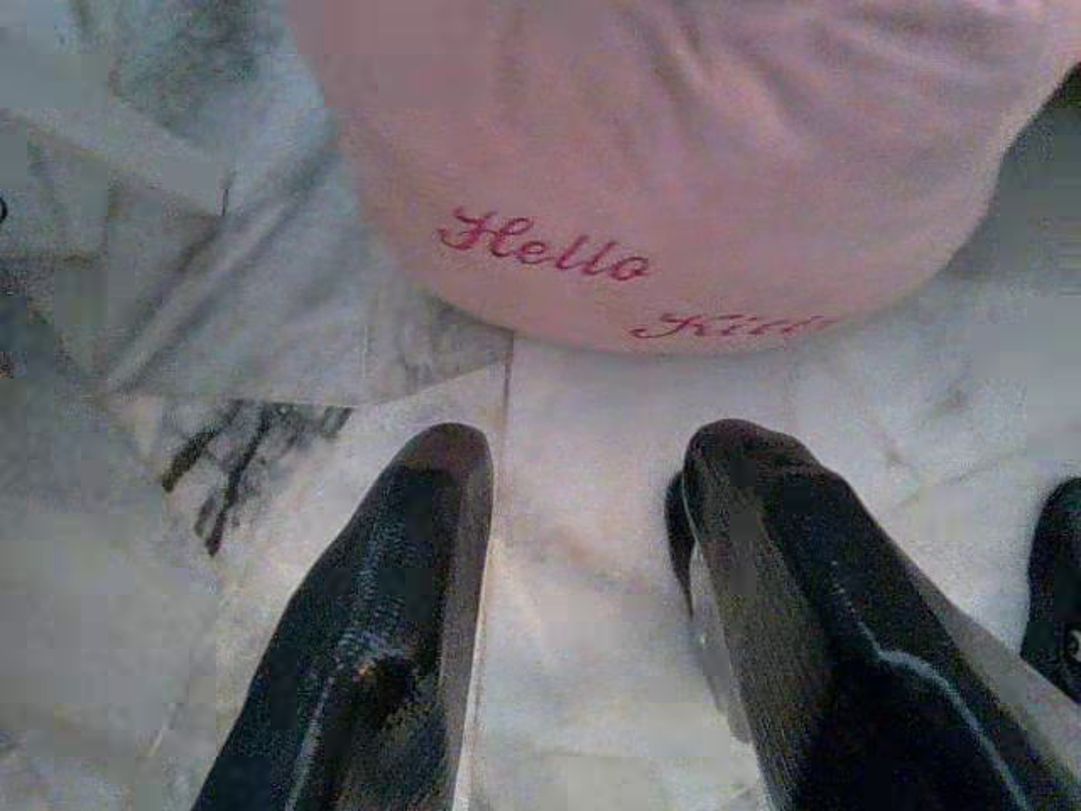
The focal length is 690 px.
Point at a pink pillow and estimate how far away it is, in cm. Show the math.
Location: (639, 176)
Edges: (360, 175), (995, 175)
Apparent size = 995 - 360 = 635 px
True size ~ 37.2 cm
Distance = focal length * true size / apparent size = 690 * 37.2 / 635 = 40.4 cm
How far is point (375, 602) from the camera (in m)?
0.061
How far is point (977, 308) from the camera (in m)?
0.615
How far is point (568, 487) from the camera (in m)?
0.639
